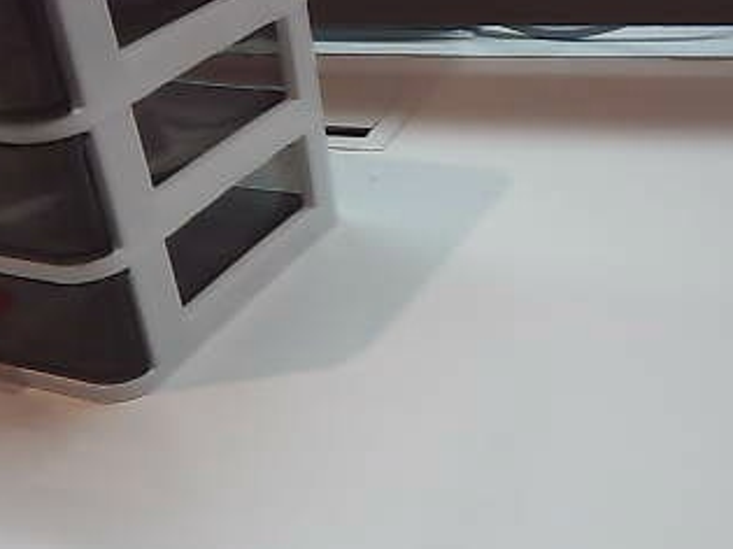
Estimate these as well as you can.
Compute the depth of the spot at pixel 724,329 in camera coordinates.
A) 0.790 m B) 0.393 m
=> B)
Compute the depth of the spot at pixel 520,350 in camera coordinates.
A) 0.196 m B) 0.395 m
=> B)
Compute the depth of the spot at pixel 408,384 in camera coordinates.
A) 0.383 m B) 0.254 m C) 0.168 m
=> A)
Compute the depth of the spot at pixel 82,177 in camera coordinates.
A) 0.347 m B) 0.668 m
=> A)
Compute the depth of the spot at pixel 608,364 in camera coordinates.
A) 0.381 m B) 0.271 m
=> A)
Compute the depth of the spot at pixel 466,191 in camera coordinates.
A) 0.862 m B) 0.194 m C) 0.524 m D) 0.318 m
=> C)
